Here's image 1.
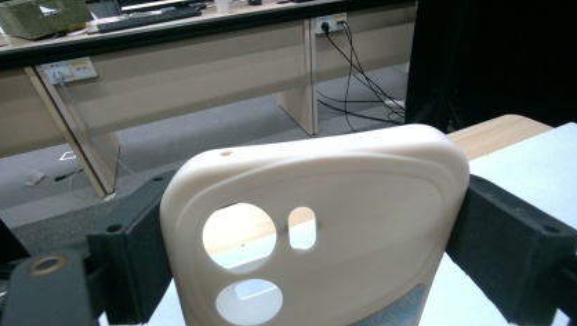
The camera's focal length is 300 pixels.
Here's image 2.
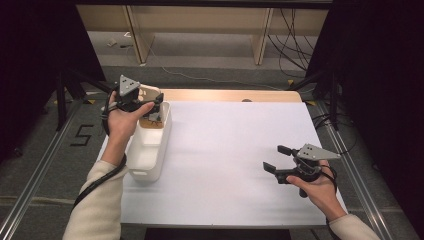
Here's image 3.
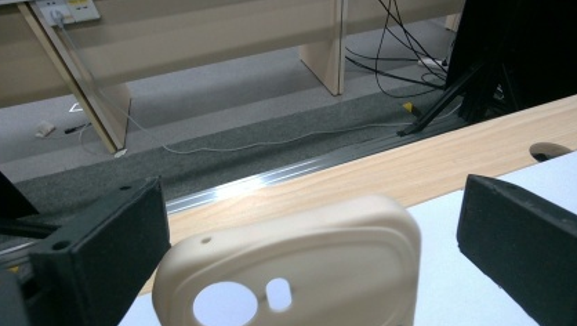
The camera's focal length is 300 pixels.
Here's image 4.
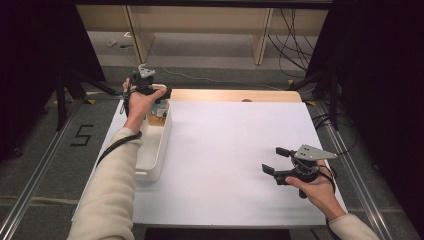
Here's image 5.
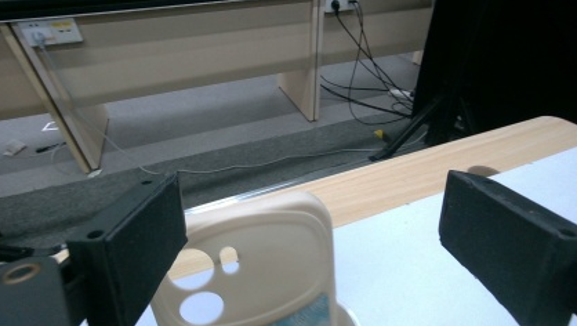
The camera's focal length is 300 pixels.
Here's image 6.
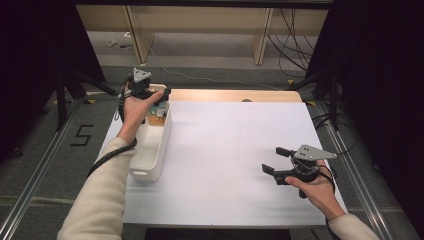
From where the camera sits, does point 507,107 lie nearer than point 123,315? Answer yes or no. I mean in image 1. No.
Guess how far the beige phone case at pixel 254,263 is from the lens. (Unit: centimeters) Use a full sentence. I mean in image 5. Measured from the camera, the beige phone case at pixel 254,263 is 12.8 centimetres away.
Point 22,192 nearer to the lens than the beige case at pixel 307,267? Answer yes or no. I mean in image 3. No.
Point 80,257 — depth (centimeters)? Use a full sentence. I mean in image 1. The distance between the camera and point 80,257 comes out to 6.1 centimetres.
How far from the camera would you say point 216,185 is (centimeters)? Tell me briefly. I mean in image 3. In camera coordinates, point 216,185 has a depth of 128.4 centimetres.
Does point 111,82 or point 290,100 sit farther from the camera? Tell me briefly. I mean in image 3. For point 111,82 versus point 290,100, the deeper object is point 290,100.
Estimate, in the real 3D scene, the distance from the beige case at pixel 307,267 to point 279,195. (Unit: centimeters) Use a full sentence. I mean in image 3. Measured point to point, the beige case at pixel 307,267 and point 279,195 are 25.4 centimetres apart.
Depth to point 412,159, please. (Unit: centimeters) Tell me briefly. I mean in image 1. The distance between the lens and point 412,159 is 7.5 centimetres.
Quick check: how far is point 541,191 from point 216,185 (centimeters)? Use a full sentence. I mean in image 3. Measured point to point, point 541,191 and point 216,185 are 113.9 centimetres apart.
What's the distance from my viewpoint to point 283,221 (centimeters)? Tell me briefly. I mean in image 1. The z-distance from the camera to point 283,221 is 7.7 centimetres.
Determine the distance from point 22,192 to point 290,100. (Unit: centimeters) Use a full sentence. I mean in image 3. The segment joining point 22,192 and point 290,100 has a length of 135.9 centimetres.
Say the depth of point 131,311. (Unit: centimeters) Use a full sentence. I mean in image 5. Relative to the camera, point 131,311 sits at a depth of 6.6 centimetres.
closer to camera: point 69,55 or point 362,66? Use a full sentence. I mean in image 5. For point 69,55 versus point 362,66, closer to the camera is point 69,55.
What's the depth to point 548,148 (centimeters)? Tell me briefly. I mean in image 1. The camera is separated from point 548,148 by 47.1 centimetres.
